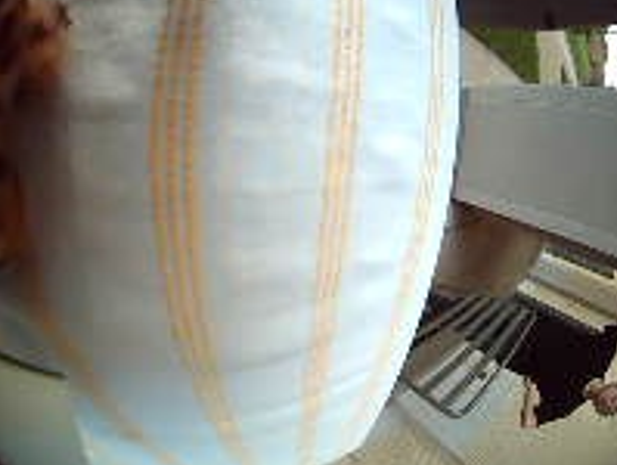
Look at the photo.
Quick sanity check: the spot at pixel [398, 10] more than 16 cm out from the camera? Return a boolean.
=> false
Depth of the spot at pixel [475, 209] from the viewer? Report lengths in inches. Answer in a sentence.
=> The camera sees the spot at pixel [475, 209] at a depth of 59.9 in.
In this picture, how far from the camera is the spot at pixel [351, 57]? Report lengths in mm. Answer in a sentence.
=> The spot at pixel [351, 57] lies at roughly 75 mm from the camera.
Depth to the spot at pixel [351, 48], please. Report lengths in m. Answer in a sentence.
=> The spot at pixel [351, 48] appears at a camera distance of 0.073 m.
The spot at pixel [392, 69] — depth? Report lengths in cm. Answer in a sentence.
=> The spot at pixel [392, 69] lies at roughly 8.6 cm from the camera.
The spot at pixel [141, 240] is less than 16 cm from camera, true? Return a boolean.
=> true
